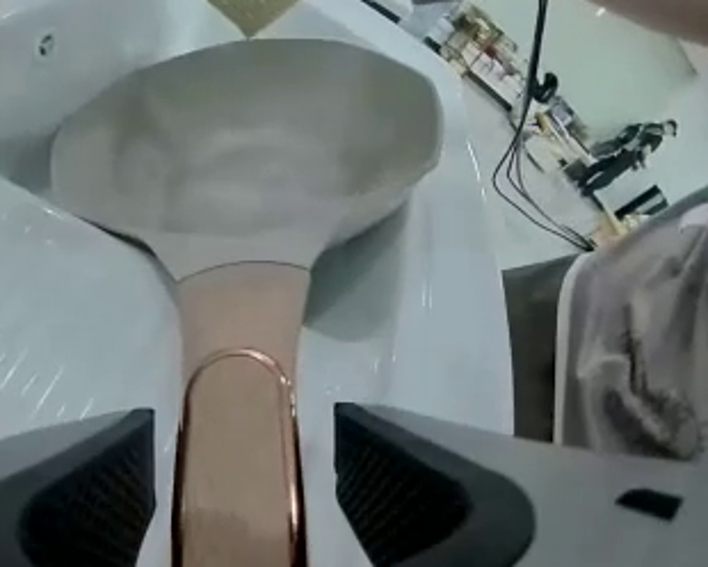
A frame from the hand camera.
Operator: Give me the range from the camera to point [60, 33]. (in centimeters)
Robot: 14.9 centimeters
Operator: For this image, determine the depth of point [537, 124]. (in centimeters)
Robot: 332.0 centimeters
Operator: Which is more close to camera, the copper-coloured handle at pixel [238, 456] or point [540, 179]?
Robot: the copper-coloured handle at pixel [238, 456]
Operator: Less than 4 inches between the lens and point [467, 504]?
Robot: yes
